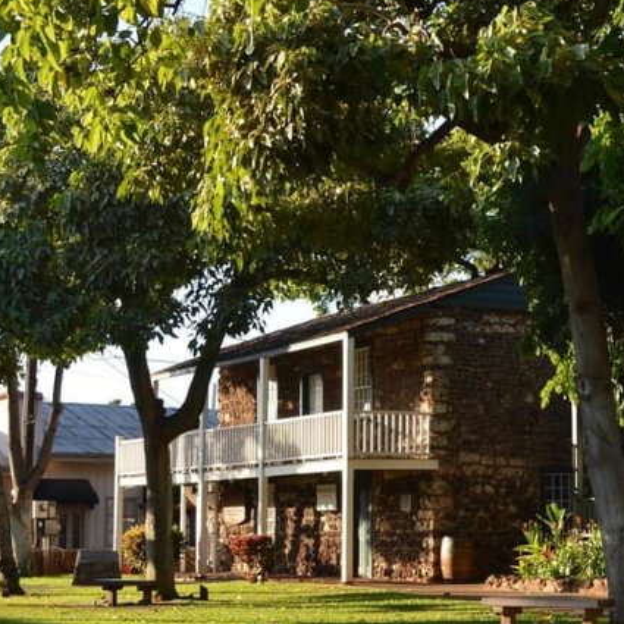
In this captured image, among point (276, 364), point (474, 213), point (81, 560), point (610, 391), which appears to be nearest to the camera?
point (610, 391)

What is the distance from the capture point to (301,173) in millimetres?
14034

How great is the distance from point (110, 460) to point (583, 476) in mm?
22814

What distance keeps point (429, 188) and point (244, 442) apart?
1234 cm

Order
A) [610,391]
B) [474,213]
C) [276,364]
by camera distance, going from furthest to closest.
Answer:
[276,364]
[474,213]
[610,391]

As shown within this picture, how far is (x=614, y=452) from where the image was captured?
610 inches

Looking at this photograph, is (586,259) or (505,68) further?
(586,259)

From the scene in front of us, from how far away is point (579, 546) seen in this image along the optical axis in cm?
2542

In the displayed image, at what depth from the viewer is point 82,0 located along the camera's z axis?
10.3 m

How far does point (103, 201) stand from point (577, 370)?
8527mm

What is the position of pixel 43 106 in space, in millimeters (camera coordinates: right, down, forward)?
(-1757, -1346, 10006)

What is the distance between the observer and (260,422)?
32.7 meters

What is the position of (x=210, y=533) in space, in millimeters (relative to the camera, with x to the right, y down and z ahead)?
(-2555, 5603, 38358)

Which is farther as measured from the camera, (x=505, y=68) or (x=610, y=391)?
(x=610, y=391)

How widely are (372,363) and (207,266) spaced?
1047cm

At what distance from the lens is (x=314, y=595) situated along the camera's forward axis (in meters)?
25.3

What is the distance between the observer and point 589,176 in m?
20.6

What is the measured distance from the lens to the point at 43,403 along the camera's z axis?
50.0 meters

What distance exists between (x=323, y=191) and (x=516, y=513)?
14.0 meters

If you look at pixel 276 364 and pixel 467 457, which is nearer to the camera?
pixel 467 457

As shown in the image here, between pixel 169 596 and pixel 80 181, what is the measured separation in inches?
268

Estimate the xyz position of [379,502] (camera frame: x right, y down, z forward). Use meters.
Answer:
(1.43, 4.05, 32.04)

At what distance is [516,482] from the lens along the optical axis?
102ft
